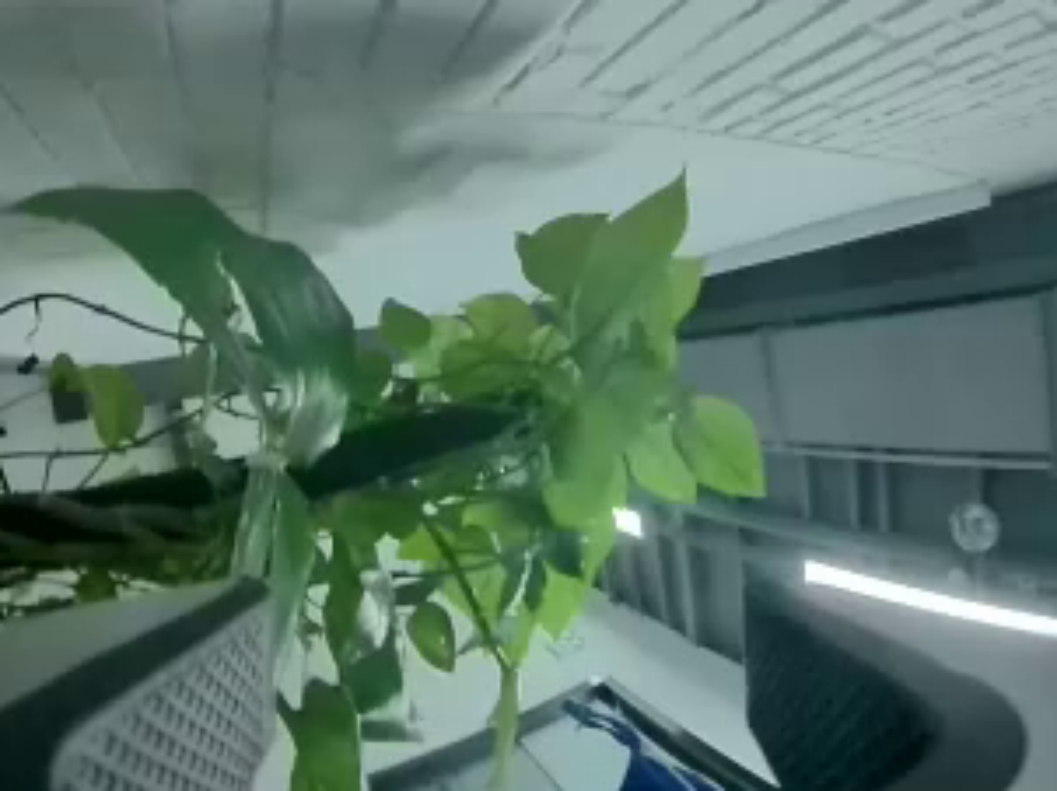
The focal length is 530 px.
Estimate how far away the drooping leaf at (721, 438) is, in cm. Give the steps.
Real size ≈ 13.1 cm
Edges: (721, 397), (721, 488)
Apparent size = 488 - 397 = 91 px
Depth = focal length · real size / apparent size = 530 · 13.1 / 91 = 76.3 cm
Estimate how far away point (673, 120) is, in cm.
57.9
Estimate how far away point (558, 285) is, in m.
0.609
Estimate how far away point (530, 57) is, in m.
0.403
